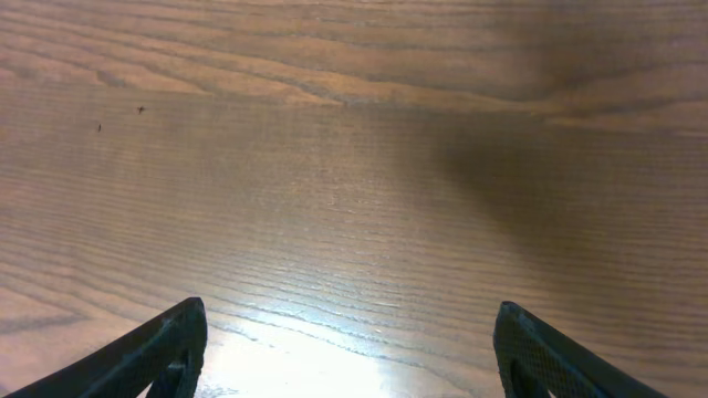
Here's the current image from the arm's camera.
Give me the range from the camera to the point at (103, 229). -> 10.8 inches
Tell me if the point at (530, 105) is beyond 5 inches from the camera. -> Yes
Between the point at (178, 115) and the point at (570, 270), which is further from where the shot was taken? -> The point at (178, 115)
The point at (465, 28): less than 6 inches from camera? -> No
In this image, is the point at (321, 84) over 4 inches away from the camera? -> Yes
Work out how far the point at (61, 217) is from the camera's viewpoint. -> 11.1 inches
Between the point at (465, 28) and the point at (530, 105), how far is it? -> 2.8 inches
